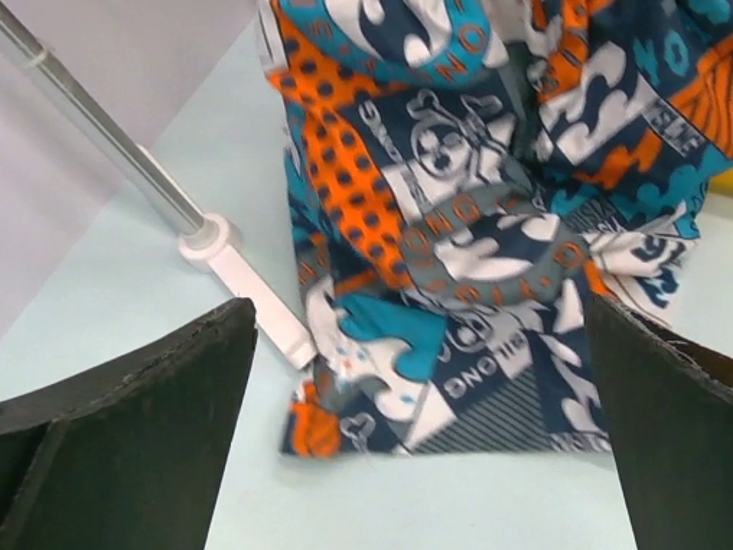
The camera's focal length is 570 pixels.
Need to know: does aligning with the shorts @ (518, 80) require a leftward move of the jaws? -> Nope.
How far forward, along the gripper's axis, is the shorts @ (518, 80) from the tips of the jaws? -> About 11 inches.
